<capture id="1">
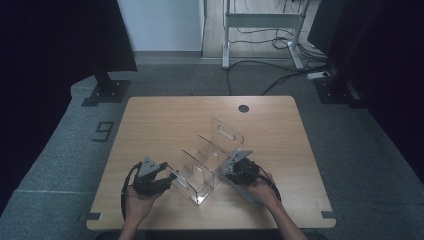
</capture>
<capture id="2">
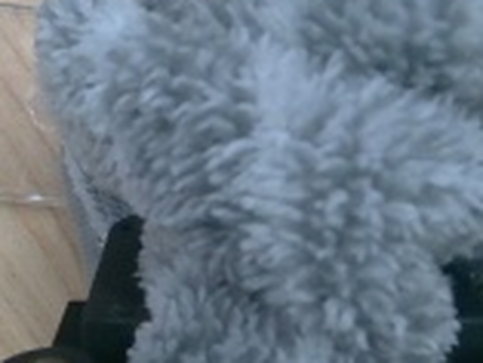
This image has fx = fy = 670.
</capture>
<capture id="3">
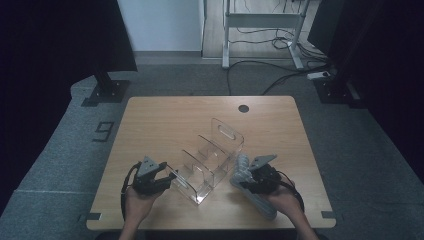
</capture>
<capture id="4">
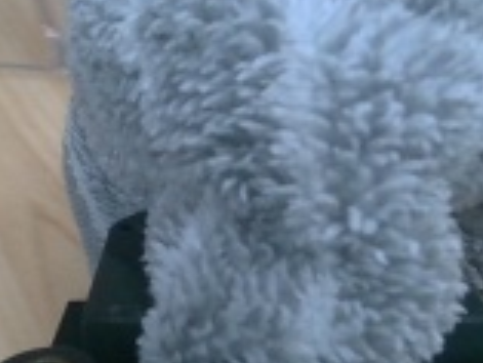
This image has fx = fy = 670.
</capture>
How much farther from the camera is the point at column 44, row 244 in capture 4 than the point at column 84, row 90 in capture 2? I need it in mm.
100 millimetres

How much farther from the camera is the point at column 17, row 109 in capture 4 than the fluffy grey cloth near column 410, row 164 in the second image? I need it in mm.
128 millimetres

